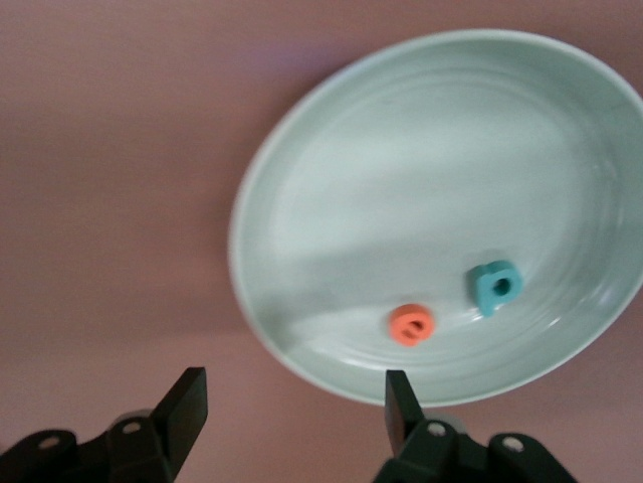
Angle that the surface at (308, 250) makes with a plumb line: 83 degrees
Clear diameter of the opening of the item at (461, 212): 7.4in
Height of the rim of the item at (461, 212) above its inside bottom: 0.8in
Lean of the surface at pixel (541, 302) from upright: 71 degrees
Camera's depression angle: 61 degrees
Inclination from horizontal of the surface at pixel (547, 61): 55 degrees
